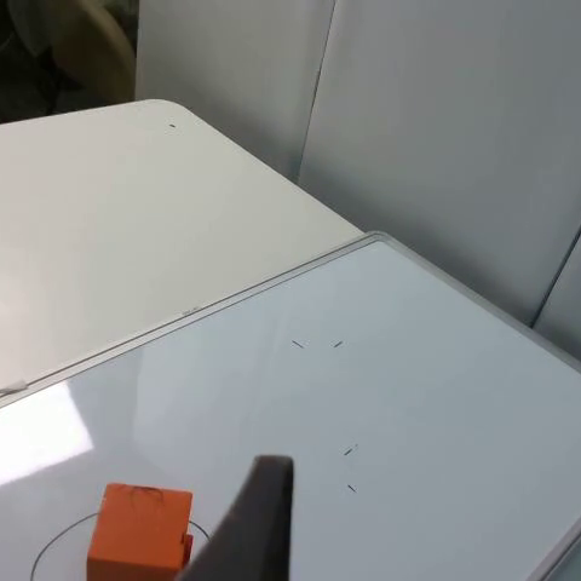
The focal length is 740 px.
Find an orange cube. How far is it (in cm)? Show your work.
Pixel: (143, 544)
Endpoints: (93, 531), (187, 531)
Size in pixels = 187 - 93 = 94 px
Actual size: about 5.1 cm
Distance = focal length * actual size / size in pixels = 740 * 5.1 / 94 = 40.1 cm
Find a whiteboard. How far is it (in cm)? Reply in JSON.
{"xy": [458, 453], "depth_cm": 64.8}
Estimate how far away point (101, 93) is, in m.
2.057
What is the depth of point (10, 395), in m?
0.605
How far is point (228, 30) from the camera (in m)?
1.060
